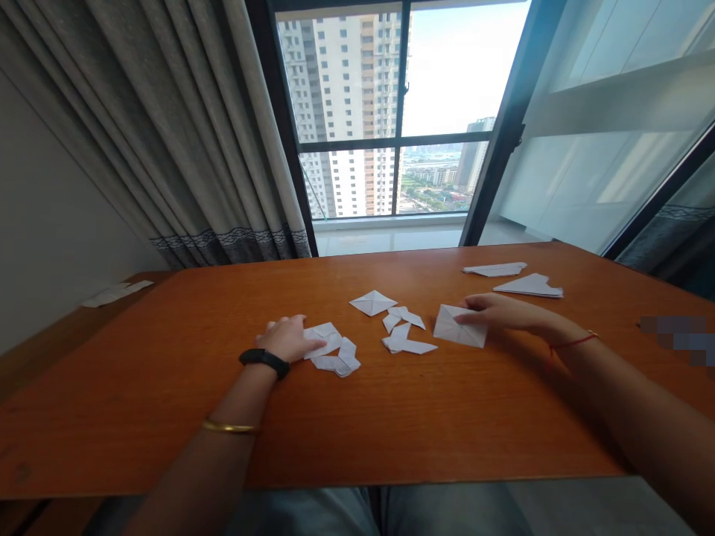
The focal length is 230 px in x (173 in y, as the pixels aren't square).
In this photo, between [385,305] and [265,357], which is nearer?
[265,357]

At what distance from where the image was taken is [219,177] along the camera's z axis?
86.4 centimetres

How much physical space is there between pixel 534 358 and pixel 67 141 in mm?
1560

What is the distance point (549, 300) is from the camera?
0.461 metres

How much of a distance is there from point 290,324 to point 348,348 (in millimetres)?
110

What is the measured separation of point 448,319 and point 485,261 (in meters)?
0.308

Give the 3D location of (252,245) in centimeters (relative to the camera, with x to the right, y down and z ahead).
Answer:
(-54.5, -15.1, 115.5)

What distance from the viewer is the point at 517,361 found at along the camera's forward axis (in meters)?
0.353

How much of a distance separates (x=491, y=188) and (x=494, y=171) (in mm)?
106

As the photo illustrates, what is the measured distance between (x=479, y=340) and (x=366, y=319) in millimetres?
188

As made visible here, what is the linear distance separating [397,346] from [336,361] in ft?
0.331

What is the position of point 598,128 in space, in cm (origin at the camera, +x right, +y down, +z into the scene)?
(202.2, -155.7, 202.3)

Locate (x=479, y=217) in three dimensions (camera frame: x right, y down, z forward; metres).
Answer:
(0.667, -0.373, 1.300)

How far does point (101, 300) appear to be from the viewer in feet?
2.967

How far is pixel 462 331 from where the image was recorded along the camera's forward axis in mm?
381

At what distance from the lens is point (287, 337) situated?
32.0cm

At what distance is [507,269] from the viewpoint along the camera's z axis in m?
0.574

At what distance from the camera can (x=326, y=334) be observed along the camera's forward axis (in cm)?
41.3

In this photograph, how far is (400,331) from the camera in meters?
0.410
